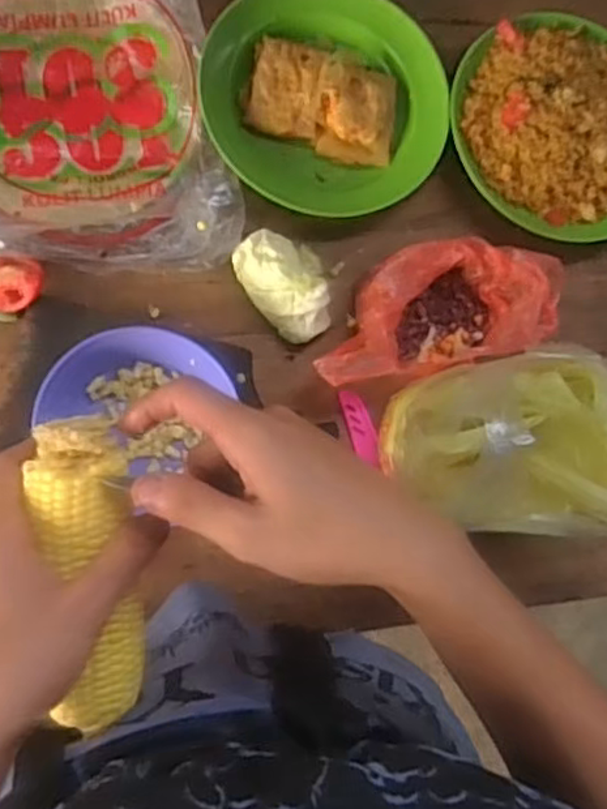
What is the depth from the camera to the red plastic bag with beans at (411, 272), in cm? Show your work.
Opposite edges: (313, 362), (559, 299)
True size across the line of sight ≈ 21.0 cm
Size in the image = √((559 - 313)² + (362 - 299)²) = 254 px
Focal length ≈ 790 px
Distance from the camera = focal length × true size / size in the image = 790 × 21.0 / 254 = 65.3 cm
